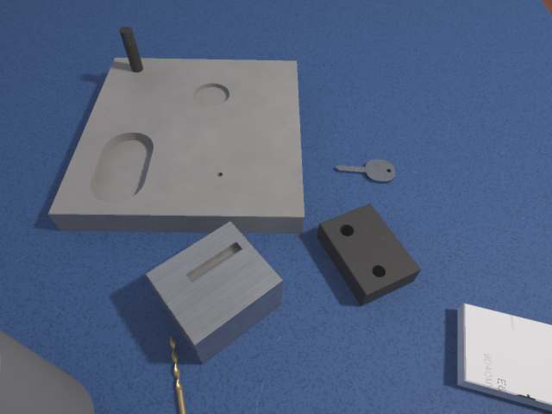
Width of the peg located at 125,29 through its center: 0.01 m
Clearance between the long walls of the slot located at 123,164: 0.04 m
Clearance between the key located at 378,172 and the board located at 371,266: 0.04 m
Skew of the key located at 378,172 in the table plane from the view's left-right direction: 5°
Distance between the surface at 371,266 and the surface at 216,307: 0.11 m
